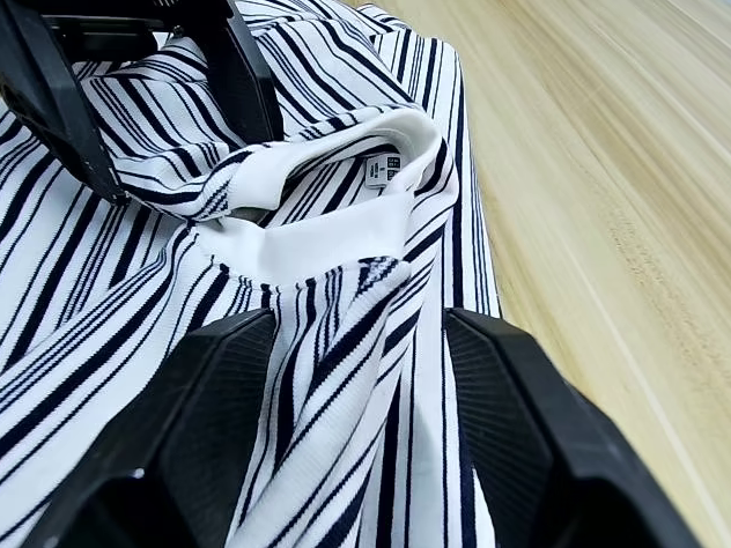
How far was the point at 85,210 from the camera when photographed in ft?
0.43

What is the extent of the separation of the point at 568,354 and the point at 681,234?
0.13 metres

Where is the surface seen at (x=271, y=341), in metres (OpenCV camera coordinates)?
(-0.026, 0.019, 0.096)

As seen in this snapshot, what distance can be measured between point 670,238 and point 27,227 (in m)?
0.29

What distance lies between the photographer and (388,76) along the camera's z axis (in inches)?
7.19

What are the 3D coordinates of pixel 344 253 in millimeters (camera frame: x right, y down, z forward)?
(-7, -7, 117)

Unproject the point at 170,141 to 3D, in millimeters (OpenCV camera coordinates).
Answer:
(-79, -53, 146)

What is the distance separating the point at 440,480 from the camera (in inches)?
3.80

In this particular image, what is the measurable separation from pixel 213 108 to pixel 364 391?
0.14 metres

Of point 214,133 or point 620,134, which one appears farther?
point 620,134

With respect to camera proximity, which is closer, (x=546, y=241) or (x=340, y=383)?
(x=340, y=383)

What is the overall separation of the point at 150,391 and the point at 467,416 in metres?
0.07

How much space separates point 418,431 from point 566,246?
0.12 meters

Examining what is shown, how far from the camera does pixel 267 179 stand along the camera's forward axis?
116mm

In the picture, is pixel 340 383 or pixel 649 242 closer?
pixel 340 383

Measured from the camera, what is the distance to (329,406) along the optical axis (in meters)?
0.08

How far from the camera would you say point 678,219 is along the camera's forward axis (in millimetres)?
205

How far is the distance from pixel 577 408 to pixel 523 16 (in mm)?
407

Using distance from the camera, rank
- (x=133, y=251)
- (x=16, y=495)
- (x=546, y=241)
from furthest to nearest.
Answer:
1. (x=546, y=241)
2. (x=133, y=251)
3. (x=16, y=495)

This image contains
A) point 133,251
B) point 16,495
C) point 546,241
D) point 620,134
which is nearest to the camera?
point 16,495

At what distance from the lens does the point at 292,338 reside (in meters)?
0.10

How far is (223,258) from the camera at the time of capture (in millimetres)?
118

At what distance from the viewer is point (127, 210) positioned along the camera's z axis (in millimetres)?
133
